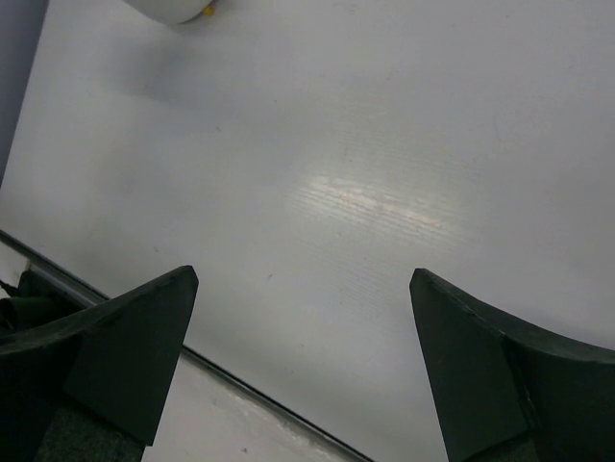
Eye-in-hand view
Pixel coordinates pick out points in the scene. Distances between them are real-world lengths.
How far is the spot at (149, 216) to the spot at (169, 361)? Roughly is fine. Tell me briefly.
About 370 mm, straight-line.
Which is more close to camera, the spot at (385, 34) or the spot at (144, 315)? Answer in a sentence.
That would be the spot at (144, 315).
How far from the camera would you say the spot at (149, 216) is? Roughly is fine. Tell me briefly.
457 mm from the camera.
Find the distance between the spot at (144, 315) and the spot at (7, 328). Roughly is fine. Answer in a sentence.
I get 449 mm.
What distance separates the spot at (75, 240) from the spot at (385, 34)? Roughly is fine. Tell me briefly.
About 477 mm, straight-line.
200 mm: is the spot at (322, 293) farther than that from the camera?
Yep.
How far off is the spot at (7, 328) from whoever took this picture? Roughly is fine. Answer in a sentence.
It's roughly 427 mm from the lens.
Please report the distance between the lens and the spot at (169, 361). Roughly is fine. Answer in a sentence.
That's 126 mm.
